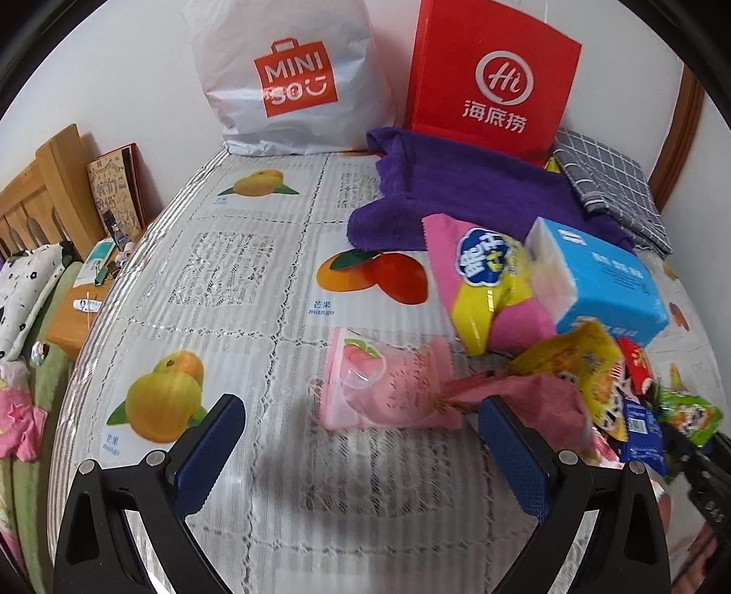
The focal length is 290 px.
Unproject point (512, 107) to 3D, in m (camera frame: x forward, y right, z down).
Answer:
(0.295, 0.204, -0.270)

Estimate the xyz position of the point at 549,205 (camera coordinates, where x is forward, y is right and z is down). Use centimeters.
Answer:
(33.3, 26.2, -13.6)

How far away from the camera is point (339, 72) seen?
0.26 metres

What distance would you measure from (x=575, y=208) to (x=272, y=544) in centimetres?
50.9

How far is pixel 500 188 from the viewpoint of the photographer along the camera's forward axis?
1.096 feet

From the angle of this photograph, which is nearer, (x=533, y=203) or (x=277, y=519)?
(x=277, y=519)

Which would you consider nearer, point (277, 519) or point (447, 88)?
point (277, 519)

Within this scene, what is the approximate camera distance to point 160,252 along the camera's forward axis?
0.21 m

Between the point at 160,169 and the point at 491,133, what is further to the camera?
the point at 160,169

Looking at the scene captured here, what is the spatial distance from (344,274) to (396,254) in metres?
0.05

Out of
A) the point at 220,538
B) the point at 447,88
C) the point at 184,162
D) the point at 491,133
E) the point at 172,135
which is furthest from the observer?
the point at 184,162

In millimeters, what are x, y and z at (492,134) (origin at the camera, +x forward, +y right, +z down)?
(336, 184, -238)

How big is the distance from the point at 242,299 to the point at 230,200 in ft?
0.46

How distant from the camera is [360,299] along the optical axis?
19.6 centimetres

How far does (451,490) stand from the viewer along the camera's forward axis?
0.12 metres

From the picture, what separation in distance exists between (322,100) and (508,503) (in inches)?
16.19

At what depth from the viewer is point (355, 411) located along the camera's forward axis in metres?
0.14

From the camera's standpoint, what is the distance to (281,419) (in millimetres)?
138

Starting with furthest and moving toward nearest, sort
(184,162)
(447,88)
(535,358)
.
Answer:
1. (184,162)
2. (447,88)
3. (535,358)

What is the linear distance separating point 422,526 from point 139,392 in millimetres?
183

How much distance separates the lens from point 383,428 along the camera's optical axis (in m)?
0.14

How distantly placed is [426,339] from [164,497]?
0.541 ft

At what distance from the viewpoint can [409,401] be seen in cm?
13.5
